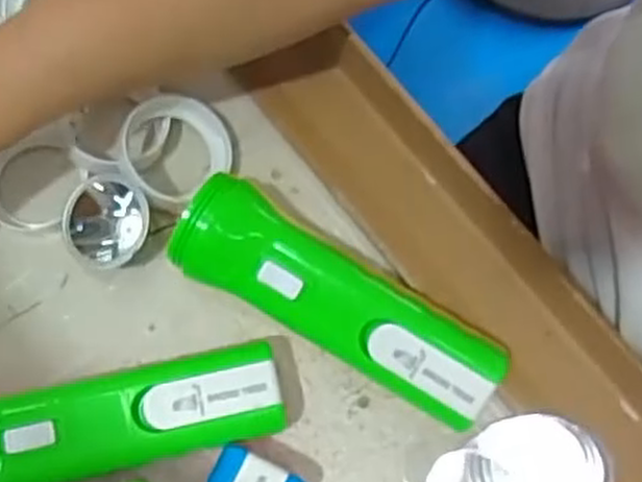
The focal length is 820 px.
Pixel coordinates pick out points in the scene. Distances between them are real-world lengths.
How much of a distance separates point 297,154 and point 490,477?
0.594 feet

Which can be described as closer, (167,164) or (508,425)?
(508,425)

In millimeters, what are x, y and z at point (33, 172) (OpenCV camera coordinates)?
(-144, -34, 414)

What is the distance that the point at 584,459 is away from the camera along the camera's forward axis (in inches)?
14.56

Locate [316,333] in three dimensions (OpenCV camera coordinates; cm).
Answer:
(-0.2, 4.1, 36.2)

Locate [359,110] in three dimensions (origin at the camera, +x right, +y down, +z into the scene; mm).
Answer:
(19, -67, 416)

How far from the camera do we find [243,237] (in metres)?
0.363

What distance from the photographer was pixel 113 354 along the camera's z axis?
0.394 metres

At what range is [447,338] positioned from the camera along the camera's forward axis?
358 millimetres

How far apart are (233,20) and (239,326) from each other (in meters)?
0.146

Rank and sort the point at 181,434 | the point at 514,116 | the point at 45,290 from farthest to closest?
the point at 514,116 → the point at 45,290 → the point at 181,434

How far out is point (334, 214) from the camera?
407 millimetres

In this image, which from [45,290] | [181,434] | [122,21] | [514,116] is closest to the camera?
[122,21]

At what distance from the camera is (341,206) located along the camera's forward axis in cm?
40.7

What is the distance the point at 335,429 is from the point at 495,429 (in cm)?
7.5

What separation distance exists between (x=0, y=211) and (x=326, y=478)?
0.202 metres

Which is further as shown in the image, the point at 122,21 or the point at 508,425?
the point at 508,425

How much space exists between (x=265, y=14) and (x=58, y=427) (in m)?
0.192

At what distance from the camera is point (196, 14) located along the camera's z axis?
31.8 cm

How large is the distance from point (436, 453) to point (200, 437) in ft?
0.357

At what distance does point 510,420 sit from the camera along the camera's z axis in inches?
14.76

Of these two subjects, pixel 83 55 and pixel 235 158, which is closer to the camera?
pixel 83 55

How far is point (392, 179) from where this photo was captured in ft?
1.336
